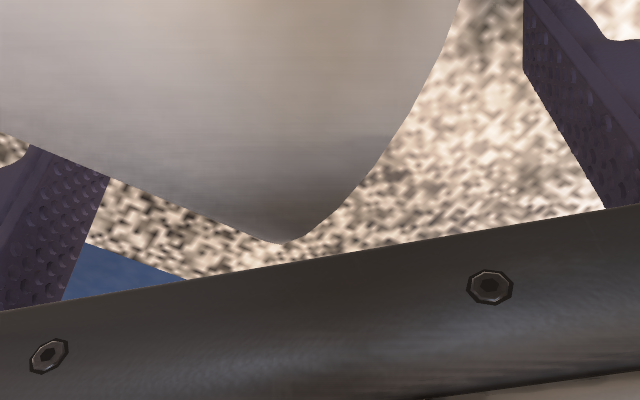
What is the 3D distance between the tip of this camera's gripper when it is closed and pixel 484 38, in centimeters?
5.4

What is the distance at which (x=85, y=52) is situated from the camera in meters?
0.077

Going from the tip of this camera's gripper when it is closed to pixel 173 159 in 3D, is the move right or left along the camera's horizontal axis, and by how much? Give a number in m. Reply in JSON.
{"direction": "left", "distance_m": 0.019}

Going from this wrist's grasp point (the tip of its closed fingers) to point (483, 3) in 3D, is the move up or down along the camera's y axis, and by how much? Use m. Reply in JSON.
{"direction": "up", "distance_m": 0.022}

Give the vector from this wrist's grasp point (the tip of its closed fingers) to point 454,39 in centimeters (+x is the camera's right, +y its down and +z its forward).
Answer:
(4.2, -1.4, 1.3)

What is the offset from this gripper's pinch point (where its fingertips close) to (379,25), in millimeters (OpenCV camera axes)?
(13, 6, -66)

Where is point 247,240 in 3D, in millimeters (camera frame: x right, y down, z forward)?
(-27, 15, 212)

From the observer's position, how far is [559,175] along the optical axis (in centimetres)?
19.6

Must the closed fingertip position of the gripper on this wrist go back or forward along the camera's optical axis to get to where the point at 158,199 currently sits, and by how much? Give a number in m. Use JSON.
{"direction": "forward", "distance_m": 0.048}

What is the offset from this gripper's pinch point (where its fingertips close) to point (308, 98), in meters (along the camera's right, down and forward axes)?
(0.002, 0.016, -0.065)

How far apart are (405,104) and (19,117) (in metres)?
0.059

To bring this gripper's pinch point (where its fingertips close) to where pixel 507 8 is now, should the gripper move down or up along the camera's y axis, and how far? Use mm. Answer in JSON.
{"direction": "up", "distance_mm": 21}

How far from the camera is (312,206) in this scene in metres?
0.097

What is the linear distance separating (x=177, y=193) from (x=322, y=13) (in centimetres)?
4.1

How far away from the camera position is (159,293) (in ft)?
0.230

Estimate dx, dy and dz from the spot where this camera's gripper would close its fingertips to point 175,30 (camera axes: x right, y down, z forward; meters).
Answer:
(-0.015, 0.009, -0.073)

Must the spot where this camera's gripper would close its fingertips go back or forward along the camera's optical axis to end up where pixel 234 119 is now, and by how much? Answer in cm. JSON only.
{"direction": "back", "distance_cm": 6.5}

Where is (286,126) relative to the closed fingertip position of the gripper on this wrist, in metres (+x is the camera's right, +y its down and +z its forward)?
(-0.001, 0.020, -0.064)

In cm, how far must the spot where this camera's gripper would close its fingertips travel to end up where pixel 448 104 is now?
5.1

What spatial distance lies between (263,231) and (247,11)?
0.044 metres
